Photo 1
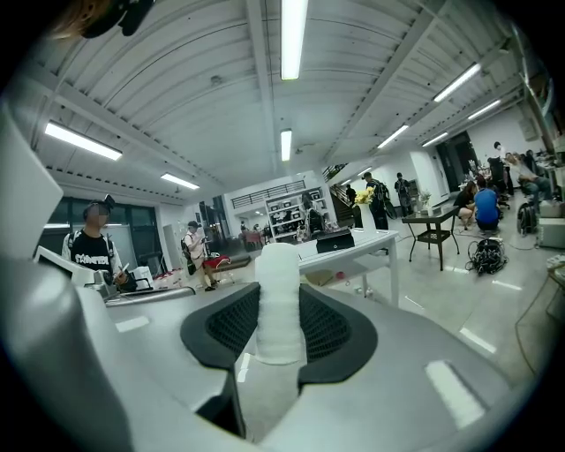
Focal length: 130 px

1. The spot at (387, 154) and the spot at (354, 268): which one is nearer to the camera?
The spot at (354, 268).
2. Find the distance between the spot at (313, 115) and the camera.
About 2.20 m.
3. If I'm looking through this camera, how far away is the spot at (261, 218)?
About 4.49 m.
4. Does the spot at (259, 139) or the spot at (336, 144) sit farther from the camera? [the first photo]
The spot at (336, 144).
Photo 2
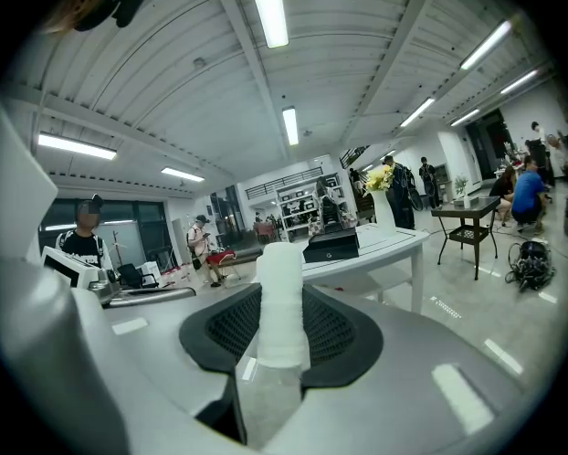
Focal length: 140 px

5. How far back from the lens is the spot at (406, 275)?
About 0.55 m.
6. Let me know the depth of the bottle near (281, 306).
About 0.10 m.
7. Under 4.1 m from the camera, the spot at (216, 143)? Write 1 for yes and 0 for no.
1
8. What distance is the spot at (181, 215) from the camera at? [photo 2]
About 4.09 m.
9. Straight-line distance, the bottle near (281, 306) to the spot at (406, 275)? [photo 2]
About 0.79 m.
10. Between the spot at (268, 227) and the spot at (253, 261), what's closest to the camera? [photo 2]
The spot at (253, 261).
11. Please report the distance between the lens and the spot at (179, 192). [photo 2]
About 4.07 m.
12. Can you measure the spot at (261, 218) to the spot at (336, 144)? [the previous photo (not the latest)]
About 3.33 m.
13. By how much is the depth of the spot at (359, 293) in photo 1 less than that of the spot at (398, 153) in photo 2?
2.59 m.
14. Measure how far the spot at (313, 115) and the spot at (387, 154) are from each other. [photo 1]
About 3.57 m.
